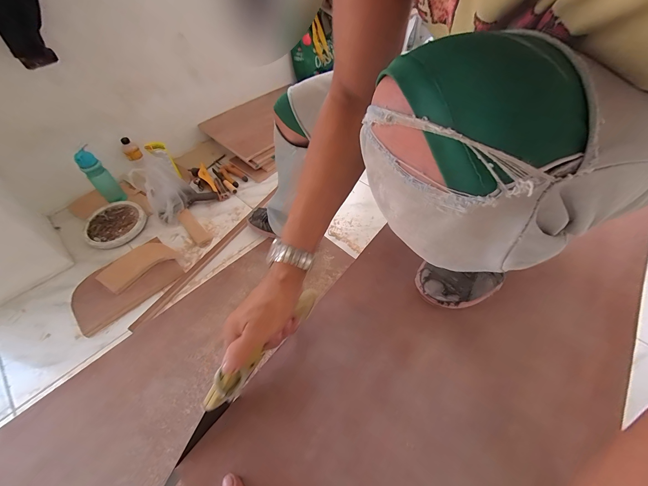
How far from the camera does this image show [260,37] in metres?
1.478

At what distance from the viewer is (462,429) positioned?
36.3 centimetres

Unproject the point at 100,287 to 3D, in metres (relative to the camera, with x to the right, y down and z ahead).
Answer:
(-0.672, 0.134, 0.857)

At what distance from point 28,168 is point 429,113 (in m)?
1.500

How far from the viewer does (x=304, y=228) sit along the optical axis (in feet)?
1.184

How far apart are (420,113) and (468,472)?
1.320 ft

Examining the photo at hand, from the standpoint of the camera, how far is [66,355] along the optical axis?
29.58 inches

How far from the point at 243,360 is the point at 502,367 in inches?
13.86

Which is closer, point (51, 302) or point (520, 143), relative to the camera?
point (520, 143)

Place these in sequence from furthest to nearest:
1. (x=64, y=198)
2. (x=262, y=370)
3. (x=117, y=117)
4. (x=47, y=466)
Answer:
(x=64, y=198), (x=117, y=117), (x=47, y=466), (x=262, y=370)

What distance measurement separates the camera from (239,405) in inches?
15.14

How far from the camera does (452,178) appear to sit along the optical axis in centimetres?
15.4

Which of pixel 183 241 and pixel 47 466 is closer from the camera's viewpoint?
pixel 47 466

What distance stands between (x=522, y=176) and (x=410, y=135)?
0.200ft

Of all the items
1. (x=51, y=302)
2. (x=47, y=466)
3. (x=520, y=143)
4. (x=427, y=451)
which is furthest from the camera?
(x=51, y=302)

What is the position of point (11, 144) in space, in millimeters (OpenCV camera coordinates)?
(-1111, -351, 1015)

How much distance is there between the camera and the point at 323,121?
0.352 metres

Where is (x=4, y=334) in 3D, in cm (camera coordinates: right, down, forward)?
(-86.5, 24.7, 77.3)

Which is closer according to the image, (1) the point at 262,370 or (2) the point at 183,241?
(1) the point at 262,370

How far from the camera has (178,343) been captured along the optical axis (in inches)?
29.75

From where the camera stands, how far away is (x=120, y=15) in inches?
39.73

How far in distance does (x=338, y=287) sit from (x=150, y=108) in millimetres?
1213

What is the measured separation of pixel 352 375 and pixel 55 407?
748 millimetres
